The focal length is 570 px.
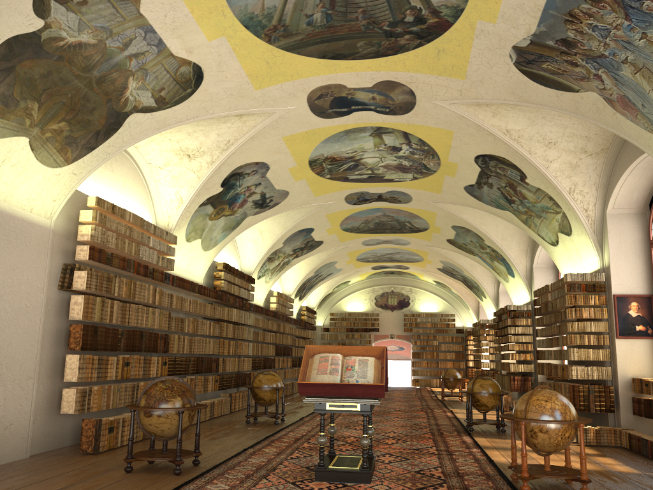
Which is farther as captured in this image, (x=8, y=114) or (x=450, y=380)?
(x=450, y=380)

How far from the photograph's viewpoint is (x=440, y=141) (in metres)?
14.4

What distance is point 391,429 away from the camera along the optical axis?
14.3 metres

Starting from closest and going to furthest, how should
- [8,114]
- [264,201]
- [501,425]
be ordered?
[8,114], [501,425], [264,201]

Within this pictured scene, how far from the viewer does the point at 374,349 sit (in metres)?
8.62

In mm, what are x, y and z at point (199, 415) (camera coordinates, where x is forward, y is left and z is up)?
(9415, 2118, -2652)

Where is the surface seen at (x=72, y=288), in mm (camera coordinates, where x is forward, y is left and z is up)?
(10695, 4807, -612)

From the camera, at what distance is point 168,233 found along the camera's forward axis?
14117mm

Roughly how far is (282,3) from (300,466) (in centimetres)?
754

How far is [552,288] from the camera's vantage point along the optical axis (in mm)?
14865

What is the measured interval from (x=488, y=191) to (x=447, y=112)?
458 centimetres

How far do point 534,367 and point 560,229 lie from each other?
24.9ft

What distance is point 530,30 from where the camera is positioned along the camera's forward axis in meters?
8.91

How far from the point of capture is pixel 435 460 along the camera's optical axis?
999 centimetres

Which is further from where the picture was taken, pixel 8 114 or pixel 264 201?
pixel 264 201

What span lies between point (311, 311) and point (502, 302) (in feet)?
40.2

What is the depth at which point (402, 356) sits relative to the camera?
135 ft

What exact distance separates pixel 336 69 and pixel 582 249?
25.7ft

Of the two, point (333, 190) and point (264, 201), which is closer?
point (264, 201)

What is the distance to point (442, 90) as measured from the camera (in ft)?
38.7

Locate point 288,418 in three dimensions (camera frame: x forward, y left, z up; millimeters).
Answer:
(16590, 1113, -4767)

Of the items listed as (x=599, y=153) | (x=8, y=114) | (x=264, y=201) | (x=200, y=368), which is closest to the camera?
(x=8, y=114)

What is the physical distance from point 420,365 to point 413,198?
19.9 metres
